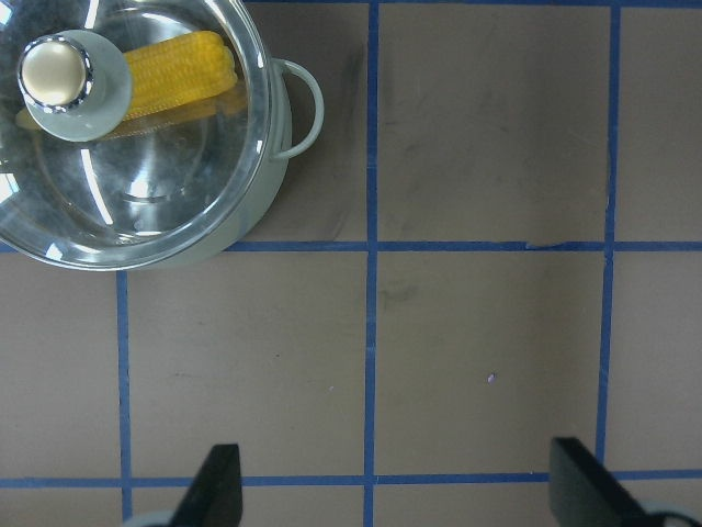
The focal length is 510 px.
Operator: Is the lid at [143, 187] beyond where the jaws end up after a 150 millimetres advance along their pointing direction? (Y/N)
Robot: Y
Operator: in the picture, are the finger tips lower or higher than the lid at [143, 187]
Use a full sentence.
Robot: The finger tips are lower in the picture.
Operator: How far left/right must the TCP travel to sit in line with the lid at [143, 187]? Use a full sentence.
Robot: The lateral move that lines the hand up with the lid at [143, 187] is 0.176 metres to the left.
